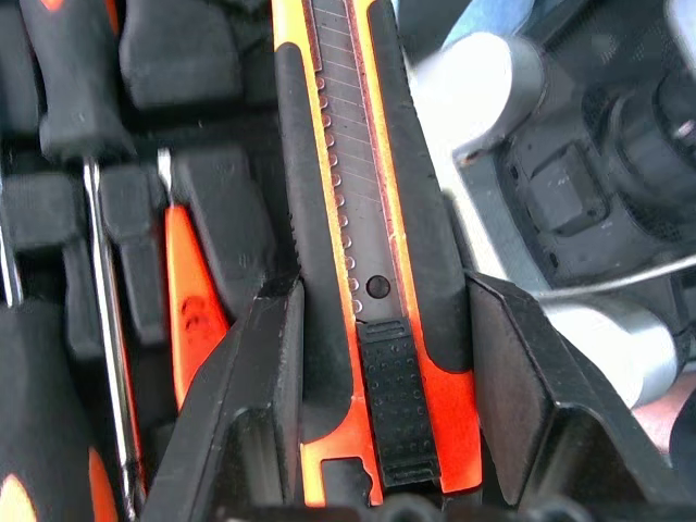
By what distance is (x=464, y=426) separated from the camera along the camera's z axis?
89mm

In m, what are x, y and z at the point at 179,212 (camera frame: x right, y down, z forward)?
(-0.046, -0.014, 0.119)

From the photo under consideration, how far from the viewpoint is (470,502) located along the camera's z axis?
8.1 cm

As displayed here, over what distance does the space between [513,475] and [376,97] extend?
88 millimetres

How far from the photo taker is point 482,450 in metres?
0.090

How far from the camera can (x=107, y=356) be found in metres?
0.108

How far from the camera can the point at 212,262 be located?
11.3 cm

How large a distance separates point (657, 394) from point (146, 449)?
32.2 centimetres

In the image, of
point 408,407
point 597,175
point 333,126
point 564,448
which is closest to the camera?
point 564,448

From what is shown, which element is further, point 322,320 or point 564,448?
point 322,320

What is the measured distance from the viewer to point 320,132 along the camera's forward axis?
0.356ft

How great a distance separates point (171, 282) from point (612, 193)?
0.276 m

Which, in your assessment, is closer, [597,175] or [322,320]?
[322,320]

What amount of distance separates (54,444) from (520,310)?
0.344 ft

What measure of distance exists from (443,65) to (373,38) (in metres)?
0.263

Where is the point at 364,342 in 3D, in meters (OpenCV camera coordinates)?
(0.004, 0.017, 0.092)

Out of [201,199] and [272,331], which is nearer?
[272,331]

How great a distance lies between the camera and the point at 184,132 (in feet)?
0.457

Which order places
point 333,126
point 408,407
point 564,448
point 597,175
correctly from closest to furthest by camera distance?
point 564,448 → point 408,407 → point 333,126 → point 597,175

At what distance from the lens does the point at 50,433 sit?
0.320ft

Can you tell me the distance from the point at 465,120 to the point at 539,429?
311 mm

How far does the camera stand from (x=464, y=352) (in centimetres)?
9.2

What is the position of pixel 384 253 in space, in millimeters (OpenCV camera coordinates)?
(9, -2, 100)
